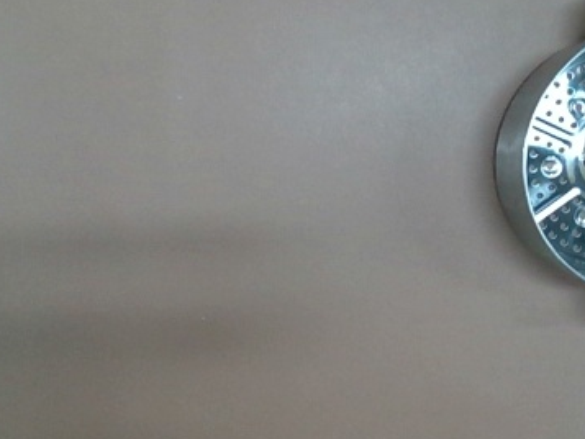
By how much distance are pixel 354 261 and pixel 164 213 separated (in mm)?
189

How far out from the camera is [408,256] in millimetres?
614

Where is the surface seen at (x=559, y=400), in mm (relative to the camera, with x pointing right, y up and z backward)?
(270, -183, -629)

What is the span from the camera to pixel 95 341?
0.627 m

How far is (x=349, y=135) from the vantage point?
1.974 feet

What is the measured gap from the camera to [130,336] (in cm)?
62.6

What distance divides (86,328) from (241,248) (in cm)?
17.5

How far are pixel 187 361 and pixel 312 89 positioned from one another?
0.291 m

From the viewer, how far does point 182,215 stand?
0.612 meters

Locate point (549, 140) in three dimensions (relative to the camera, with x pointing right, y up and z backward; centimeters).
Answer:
(23.3, 7.2, -57.4)

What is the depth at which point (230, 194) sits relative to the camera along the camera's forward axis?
0.609 metres

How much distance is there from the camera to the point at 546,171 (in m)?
0.579

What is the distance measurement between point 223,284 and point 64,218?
0.166m

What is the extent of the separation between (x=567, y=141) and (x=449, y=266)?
6.16 inches

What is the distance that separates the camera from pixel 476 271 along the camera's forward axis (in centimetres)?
61.5

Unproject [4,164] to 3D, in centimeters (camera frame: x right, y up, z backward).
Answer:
(-27.6, 5.2, -60.8)

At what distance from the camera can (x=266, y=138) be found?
0.603 m

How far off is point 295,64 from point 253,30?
5.0 cm
